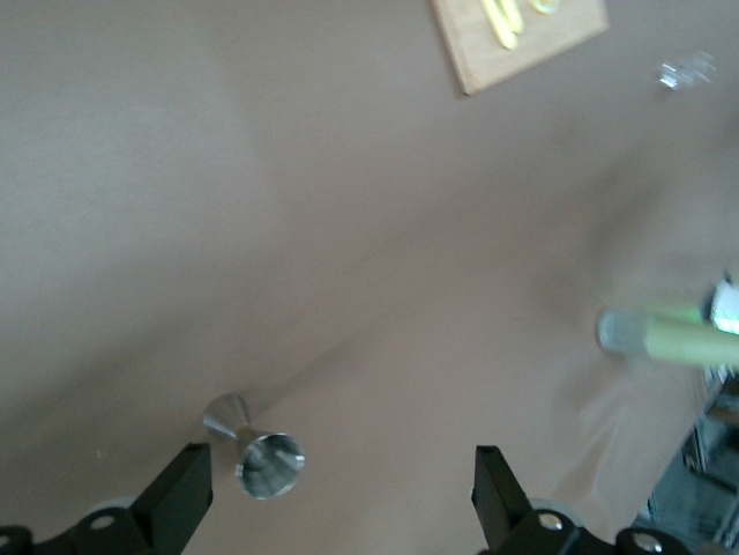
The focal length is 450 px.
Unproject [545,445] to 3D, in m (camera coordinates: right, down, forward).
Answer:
(0.274, 0.260, 0.707)

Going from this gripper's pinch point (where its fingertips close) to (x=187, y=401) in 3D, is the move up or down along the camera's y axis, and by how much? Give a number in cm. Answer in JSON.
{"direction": "down", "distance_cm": 4.3}

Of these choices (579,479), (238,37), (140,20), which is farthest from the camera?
(579,479)

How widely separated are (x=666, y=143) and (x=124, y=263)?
94.3 centimetres

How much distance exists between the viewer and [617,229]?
774 mm

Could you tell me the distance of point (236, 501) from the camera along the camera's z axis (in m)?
0.426

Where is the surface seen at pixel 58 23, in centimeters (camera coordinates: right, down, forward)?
(-22.8, -18.7, 32.2)

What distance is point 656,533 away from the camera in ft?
0.328

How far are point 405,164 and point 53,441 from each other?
1.364ft

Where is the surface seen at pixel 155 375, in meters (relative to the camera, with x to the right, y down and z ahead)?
(-0.185, 0.079, 0.378)

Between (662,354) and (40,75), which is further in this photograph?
(662,354)

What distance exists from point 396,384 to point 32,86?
430 millimetres

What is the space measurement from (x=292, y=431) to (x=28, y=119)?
1.128 ft

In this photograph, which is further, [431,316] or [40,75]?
[431,316]

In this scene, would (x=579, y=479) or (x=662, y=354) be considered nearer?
(x=662, y=354)

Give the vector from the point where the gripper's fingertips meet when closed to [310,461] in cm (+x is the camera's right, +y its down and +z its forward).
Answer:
(-5.6, 12.6, 30.5)

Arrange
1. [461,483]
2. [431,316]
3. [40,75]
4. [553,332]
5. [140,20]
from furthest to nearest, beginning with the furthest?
1. [553,332]
2. [461,483]
3. [431,316]
4. [140,20]
5. [40,75]

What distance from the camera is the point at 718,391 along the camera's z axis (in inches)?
43.46

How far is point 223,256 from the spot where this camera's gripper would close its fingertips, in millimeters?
282

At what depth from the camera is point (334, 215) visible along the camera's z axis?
461 millimetres

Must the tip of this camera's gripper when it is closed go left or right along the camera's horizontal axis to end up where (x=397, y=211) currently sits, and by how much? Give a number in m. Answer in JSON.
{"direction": "right", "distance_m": 0.038}

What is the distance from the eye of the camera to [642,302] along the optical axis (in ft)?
2.786

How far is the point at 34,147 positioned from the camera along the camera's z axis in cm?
32.0

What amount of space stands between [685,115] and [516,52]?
0.543 m

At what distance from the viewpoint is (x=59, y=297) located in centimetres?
33.5

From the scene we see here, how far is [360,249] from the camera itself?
1.584 ft

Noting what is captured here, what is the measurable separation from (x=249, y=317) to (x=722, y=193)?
112.4cm
